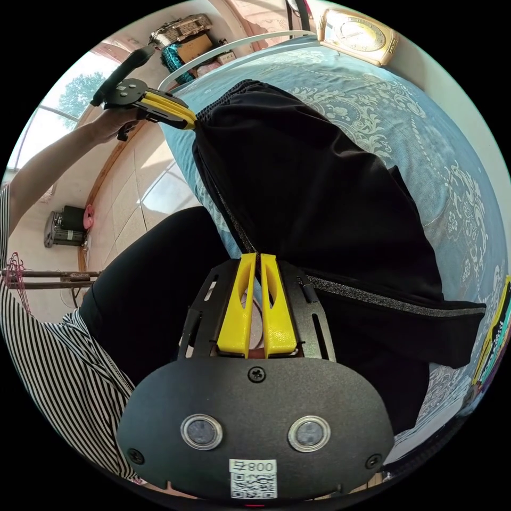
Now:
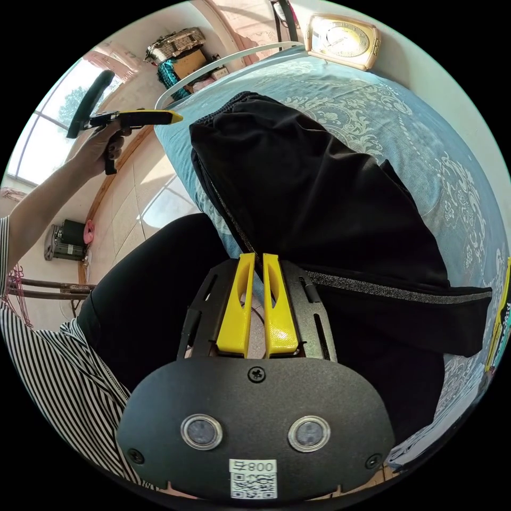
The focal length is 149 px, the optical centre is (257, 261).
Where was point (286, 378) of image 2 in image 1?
on the gripper
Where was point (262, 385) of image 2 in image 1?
on the gripper
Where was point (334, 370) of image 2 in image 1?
on the gripper
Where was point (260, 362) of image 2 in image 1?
on the gripper
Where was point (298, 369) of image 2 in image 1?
on the gripper
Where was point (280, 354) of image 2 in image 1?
on the gripper
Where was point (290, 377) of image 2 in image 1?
on the gripper
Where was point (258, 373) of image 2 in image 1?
on the gripper
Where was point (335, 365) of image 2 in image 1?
on the gripper
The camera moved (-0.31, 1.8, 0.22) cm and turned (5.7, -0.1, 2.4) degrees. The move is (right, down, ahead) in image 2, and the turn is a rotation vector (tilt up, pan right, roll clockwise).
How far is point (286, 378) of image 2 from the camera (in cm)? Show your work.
Same point in image 1: it moves with the camera, so can't triangulate
Depth ~ 4.3 cm
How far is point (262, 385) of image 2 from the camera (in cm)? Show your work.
Same point in image 1: it moves with the camera, so can't triangulate
Depth ~ 4.1 cm
